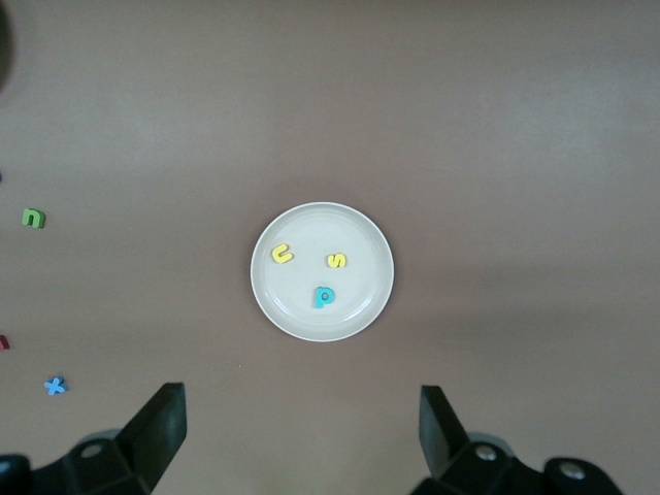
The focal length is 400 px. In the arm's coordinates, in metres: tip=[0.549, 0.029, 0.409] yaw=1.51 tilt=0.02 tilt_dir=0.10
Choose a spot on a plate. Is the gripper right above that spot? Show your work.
Plate: pixel (322, 268)
Spot straight below the gripper: (321, 252)
Error right in the image ≈ 0.001 m
Error up in the image ≈ -0.023 m
Image right, in the arm's axes = (cos(yaw), sin(yaw)) = (cos(1.51), sin(1.51)) = (0.061, 0.998)
Image up, in the arm's axes = (-sin(yaw), cos(yaw)) = (-0.998, 0.061)
Move = error right · image right + error up · image up = 0.001 · (0.061, 0.998) + (-0.023) · (-0.998, 0.061) = (0.023, 0.000) m
Goal = tip + move = (0.549, 0.029) + (0.023, 0.000) = (0.572, 0.029) m
Distance to move = √(0.023² + 0.000²) = 0.023 m
Lined up (within 0.02 m)? 0.023 ≥ 0.02, so no
